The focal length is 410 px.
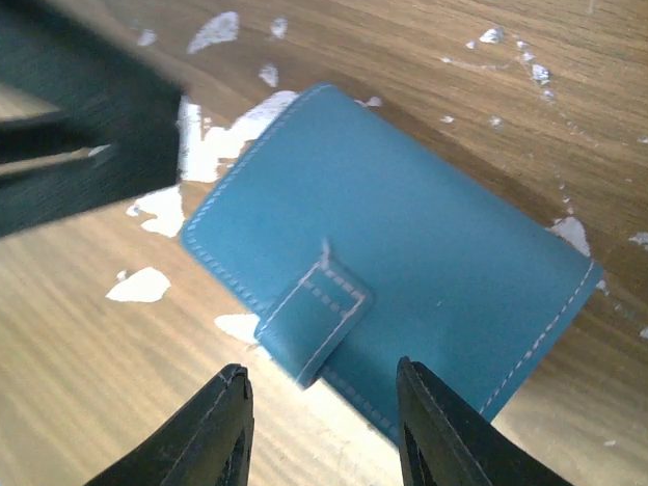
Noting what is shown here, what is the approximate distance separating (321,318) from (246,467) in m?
0.040

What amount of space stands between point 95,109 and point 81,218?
0.515 feet

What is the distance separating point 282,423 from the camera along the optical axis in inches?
6.28

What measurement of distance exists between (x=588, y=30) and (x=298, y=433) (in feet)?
0.557

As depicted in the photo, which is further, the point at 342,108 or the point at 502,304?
the point at 342,108

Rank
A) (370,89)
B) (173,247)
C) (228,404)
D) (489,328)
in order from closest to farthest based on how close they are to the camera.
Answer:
(228,404)
(489,328)
(370,89)
(173,247)

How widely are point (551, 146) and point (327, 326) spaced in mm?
90

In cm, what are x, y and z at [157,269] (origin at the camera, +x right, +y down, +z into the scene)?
(-7.7, 1.2, 18.6)

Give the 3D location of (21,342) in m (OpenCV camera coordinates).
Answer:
(-0.167, 0.055, 0.220)

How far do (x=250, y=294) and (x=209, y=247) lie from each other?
0.068 feet

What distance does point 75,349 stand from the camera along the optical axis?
0.671 feet

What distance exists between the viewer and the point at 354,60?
153mm

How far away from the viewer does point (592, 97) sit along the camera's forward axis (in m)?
0.124

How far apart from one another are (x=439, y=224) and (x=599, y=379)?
0.226 feet

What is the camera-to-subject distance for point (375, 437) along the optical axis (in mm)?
145

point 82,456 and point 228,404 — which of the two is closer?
point 228,404

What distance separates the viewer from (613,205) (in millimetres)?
121

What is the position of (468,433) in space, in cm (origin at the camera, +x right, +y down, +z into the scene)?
(2.2, 2.9, 6.1)

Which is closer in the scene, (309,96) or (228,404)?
(228,404)

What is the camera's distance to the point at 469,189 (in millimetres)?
118

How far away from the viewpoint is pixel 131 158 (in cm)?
8.0

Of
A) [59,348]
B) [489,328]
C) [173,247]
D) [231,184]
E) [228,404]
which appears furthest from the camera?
[59,348]

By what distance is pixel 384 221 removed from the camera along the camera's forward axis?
0.116 meters
